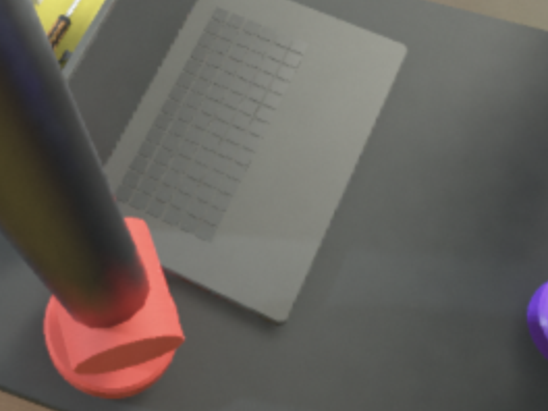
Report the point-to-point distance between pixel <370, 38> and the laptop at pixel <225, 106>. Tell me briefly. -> Somewhere around 184 millimeters.
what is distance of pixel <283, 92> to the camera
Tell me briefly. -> Looks like 1063 millimeters.
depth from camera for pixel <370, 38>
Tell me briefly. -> Around 1105 millimeters.
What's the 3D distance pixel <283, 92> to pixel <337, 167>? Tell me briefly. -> Around 101 millimeters, point to point.
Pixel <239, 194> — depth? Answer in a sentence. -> I'd say 1012 millimeters.
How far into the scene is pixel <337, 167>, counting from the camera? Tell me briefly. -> Roughly 1040 millimeters from the viewpoint.
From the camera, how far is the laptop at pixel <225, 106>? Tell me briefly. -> Close to 1047 millimeters.
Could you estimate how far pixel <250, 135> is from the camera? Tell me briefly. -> 1037 millimeters, roughly.
